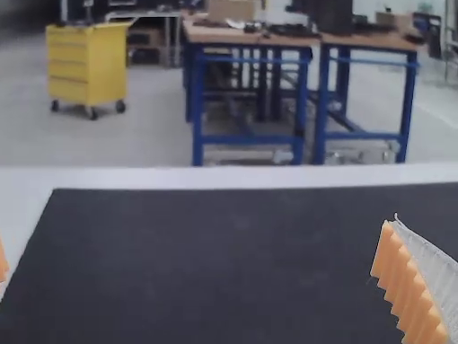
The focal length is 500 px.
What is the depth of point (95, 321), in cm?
57.6
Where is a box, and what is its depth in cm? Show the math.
Location: (241, 10)
Opposite edges: (207, 9), (255, 9)
Size in the image = 255 − 207 = 48 px
True size ≈ 39.1 cm
Depth = focal length × true size ÷ size in the image = 500 × 39.1 ÷ 48 = 407.3 cm
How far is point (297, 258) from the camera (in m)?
0.74
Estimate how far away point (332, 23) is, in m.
3.08
